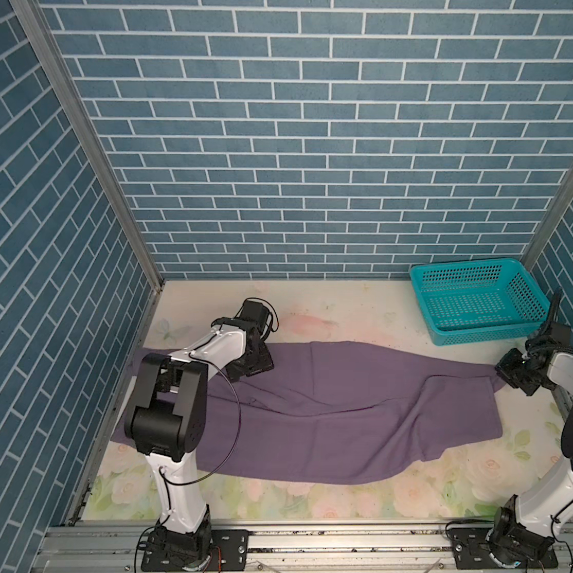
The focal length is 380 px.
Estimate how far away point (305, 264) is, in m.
1.228
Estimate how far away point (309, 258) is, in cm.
120.8
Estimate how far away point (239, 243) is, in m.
1.159
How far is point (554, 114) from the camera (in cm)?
87.8
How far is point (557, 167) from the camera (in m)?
0.976
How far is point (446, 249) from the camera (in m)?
1.172
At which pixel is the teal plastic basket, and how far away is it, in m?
(458, 301), 1.188 m
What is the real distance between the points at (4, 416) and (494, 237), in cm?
125.2
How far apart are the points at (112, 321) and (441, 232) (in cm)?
96.3
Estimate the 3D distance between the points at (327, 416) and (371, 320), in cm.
35.0
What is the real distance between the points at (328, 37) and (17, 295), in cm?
77.3
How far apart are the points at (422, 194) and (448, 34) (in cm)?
36.1
